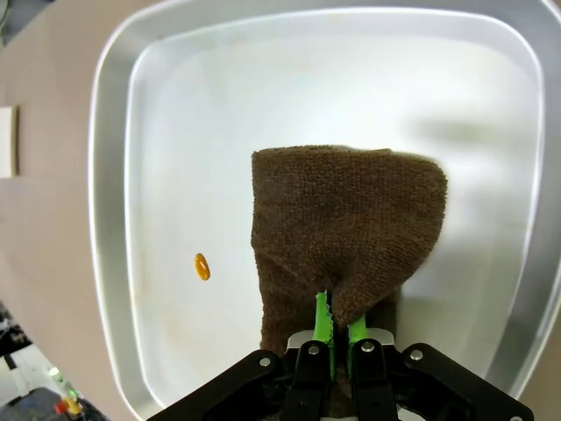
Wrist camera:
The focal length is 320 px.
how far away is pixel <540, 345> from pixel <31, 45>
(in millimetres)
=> 605 mm.
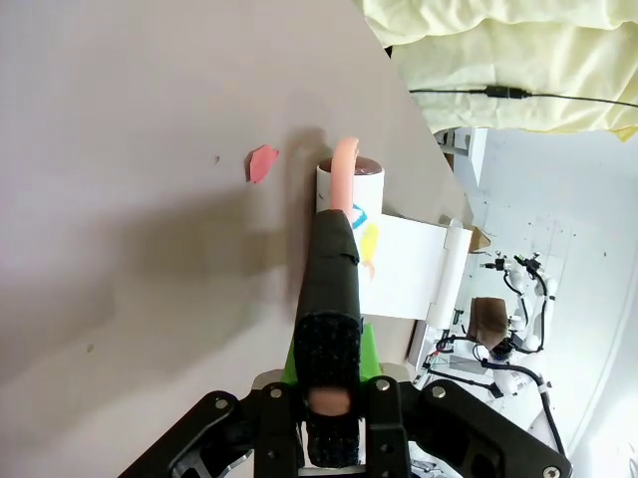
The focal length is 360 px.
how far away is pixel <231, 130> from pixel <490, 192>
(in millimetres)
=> 4083 mm.
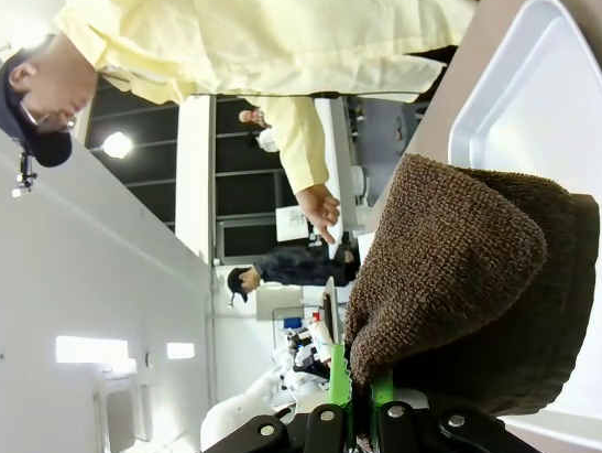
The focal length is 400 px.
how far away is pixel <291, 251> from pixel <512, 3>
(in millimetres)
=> 2345 mm.
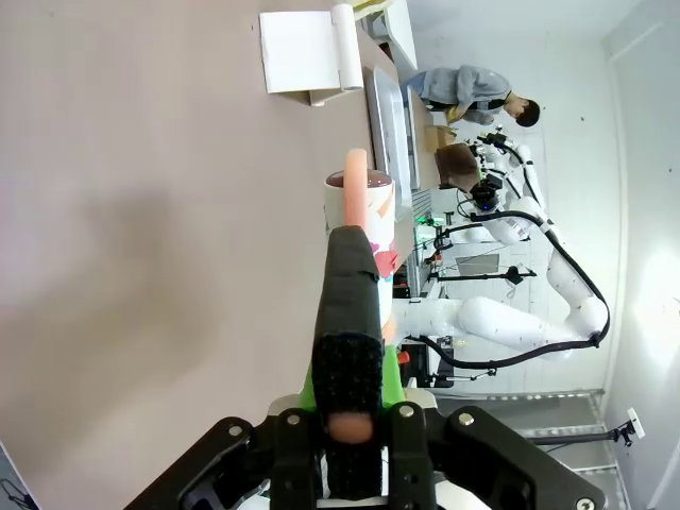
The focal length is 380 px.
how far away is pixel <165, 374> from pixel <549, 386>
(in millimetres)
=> 4791 mm.
